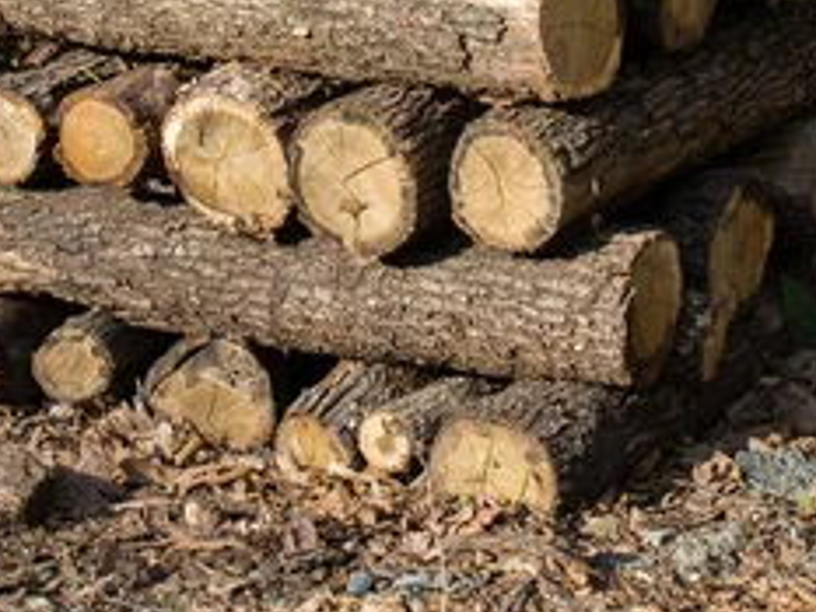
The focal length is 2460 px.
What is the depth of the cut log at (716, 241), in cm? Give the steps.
Endpoints: (715, 169), (716, 306)
Actual size ≈ 30.3 cm
Apparent size = sqrt((716 - 715)^2 + (306 - 169)^2) = 137 px
Depth = focal length * actual size / apparent size = 2460 * 30.3 / 137 = 544.1 cm
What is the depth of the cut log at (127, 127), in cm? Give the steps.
Endpoints: (63, 174), (183, 74)
Actual size ≈ 35.3 cm
Apparent size = sqrt((183 - 63)^2 + (174 - 74)^2) = 156 px
Depth = focal length * actual size / apparent size = 2460 * 35.3 / 156 = 556.7 cm
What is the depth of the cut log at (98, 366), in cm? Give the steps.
Endpoints: (32, 353), (160, 353)
Actual size ≈ 29.4 cm
Apparent size = 160 - 32 = 128 px
Depth = focal length * actual size / apparent size = 2460 * 29.4 / 128 = 565.0 cm
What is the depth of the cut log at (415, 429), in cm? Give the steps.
Endpoints: (464, 376), (374, 475)
Actual size ≈ 28.1 cm
Apparent size = sqrt((464 - 374)^2 + (475 - 376)^2) = 134 px
Depth = focal length * actual size / apparent size = 2460 * 28.1 / 134 = 515.9 cm
